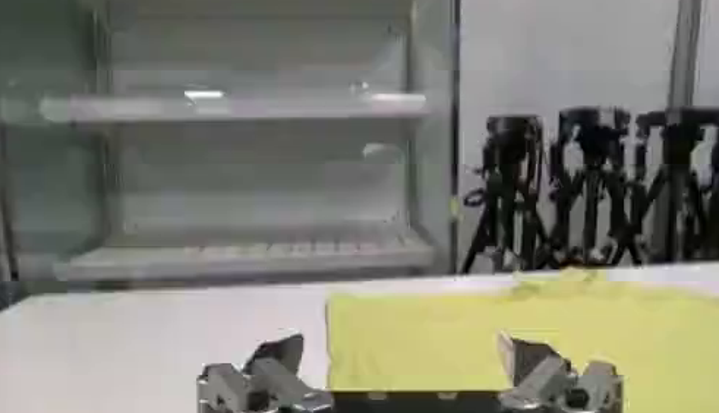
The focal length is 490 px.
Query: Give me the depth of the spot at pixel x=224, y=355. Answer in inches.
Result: Approximately 19.8 in.
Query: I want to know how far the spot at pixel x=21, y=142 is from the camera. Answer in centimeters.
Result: About 106.6 cm from the camera.
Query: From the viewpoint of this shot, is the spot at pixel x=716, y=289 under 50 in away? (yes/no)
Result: yes
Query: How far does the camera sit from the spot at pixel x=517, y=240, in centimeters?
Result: Maybe 128.7 cm.
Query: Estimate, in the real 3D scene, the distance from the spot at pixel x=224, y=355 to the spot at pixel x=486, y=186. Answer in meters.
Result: Close to 1.086 m.
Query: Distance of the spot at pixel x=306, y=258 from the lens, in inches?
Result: The camera is 45.7 in from the spot at pixel x=306, y=258.
